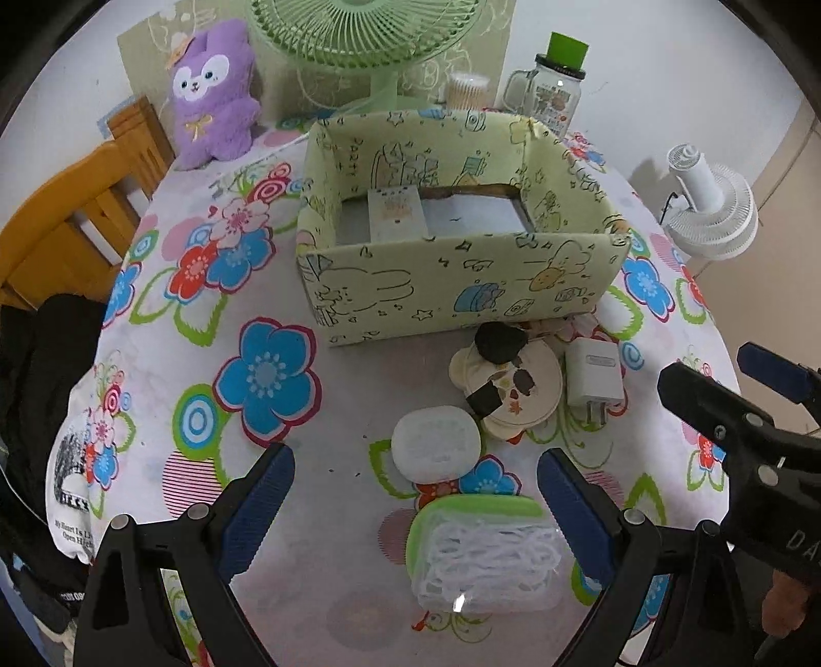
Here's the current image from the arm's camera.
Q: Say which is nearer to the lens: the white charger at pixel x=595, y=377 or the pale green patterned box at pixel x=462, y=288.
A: pale green patterned box
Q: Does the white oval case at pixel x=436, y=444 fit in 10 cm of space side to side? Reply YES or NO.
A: YES
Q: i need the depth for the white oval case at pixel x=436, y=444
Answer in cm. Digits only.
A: 17.7
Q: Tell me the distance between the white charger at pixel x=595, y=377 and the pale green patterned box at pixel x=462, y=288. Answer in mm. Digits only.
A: 116
